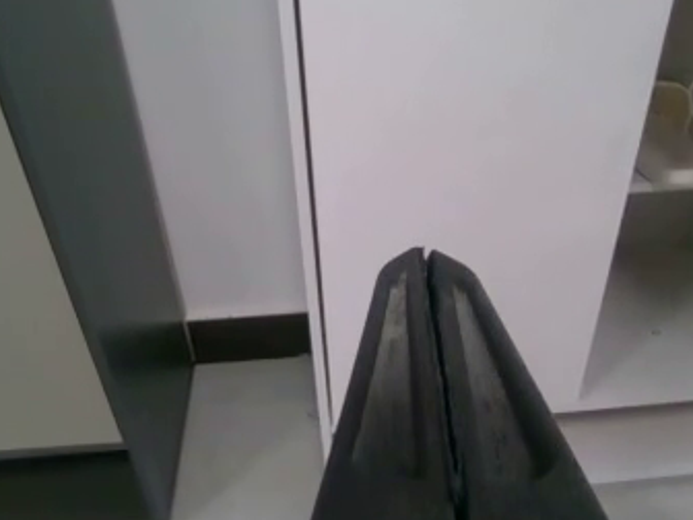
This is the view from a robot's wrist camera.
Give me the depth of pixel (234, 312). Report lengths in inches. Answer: Approximately 30.8 in.
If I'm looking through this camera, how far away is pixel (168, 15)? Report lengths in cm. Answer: I'd say 60.1 cm.
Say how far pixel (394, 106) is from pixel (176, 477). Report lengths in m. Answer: It comes to 0.454 m.
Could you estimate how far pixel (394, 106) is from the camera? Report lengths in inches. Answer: Roughly 16.0 in from the viewpoint.
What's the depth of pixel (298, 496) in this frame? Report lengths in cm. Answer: Depth: 65.7 cm.
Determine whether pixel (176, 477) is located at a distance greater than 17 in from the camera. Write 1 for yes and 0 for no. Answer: 1
